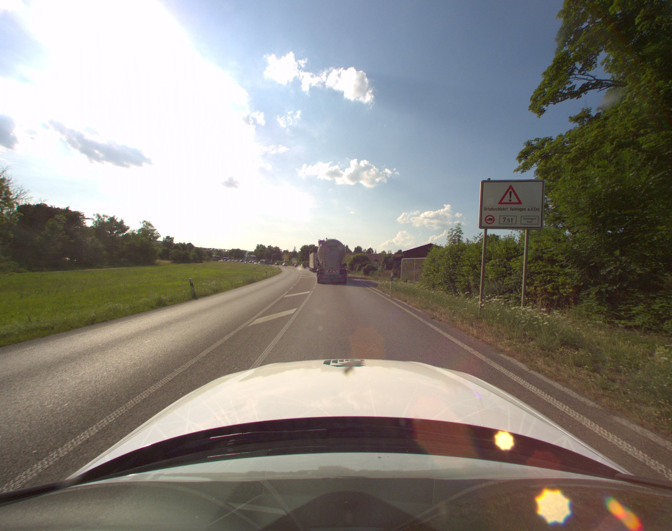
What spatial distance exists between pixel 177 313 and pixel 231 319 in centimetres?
285

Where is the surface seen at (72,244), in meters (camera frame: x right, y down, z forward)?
(-51.74, -3.63, 48.47)

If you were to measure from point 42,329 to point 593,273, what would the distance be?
14.3 meters

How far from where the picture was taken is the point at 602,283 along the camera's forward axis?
624cm

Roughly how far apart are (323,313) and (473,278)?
732 cm

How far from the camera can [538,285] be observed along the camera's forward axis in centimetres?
814

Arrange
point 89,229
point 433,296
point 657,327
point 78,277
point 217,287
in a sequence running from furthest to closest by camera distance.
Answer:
point 89,229
point 78,277
point 217,287
point 433,296
point 657,327

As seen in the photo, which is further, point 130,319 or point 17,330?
point 130,319

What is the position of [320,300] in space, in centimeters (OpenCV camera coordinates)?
(-89, 158, 1098)

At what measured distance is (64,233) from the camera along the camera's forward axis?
45.2 metres

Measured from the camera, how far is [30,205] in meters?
50.5

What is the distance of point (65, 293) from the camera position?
682 inches

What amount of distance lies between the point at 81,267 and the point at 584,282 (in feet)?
217

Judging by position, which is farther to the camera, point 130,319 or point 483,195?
point 130,319

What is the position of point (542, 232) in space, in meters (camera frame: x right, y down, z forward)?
(6.55, -1.00, 8.16)

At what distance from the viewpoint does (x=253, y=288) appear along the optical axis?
58.8 ft

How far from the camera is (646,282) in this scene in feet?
19.2

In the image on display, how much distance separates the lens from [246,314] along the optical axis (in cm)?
806

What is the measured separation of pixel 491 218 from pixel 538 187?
4.38 ft

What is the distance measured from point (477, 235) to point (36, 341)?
15.0 m

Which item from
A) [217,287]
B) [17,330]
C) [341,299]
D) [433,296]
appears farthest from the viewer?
[217,287]

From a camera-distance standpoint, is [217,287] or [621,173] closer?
[621,173]

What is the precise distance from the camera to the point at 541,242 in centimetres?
774
